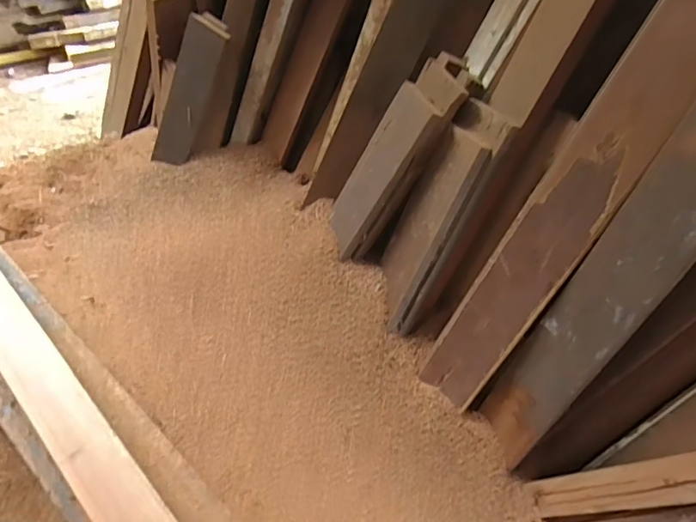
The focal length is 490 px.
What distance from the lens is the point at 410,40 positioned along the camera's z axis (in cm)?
102.5

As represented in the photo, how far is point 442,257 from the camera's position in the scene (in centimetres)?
100.1

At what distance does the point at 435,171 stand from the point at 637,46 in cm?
38.2

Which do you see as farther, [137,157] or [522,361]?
[137,157]

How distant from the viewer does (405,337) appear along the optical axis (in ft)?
3.673

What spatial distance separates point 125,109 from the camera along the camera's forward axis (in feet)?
6.058

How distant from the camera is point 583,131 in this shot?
0.782 metres

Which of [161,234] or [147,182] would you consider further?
[147,182]

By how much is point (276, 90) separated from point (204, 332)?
27.10 inches

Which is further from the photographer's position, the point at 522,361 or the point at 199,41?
the point at 199,41

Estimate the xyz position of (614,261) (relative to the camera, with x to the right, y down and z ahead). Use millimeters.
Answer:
(431, 1, 792)

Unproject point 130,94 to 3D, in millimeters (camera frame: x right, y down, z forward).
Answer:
(-804, -617, 1809)

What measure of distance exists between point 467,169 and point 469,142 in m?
0.050

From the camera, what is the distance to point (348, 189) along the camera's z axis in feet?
3.725

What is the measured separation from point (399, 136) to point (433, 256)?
0.839ft

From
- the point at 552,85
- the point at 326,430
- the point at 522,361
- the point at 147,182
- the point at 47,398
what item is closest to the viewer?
the point at 47,398

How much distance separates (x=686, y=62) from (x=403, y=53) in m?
0.536

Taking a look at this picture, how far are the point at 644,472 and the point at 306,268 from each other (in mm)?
775

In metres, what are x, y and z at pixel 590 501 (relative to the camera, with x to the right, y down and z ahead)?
(0.464, 0.461, 0.937)

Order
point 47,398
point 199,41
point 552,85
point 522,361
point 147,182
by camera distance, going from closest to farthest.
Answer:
point 47,398 → point 552,85 → point 522,361 → point 199,41 → point 147,182

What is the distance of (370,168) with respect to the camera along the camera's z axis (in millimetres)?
1072

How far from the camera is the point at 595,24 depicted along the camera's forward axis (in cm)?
77.2

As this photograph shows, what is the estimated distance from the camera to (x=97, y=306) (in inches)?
45.95
